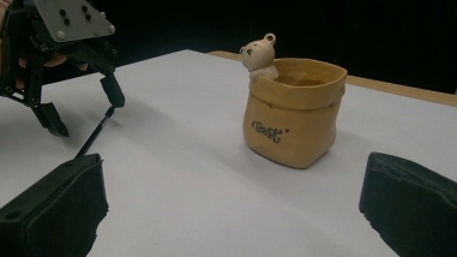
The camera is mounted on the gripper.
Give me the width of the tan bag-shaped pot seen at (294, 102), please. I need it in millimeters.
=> Looks like 74 mm.
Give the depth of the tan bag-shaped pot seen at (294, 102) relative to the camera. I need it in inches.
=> Depth: 8 in.
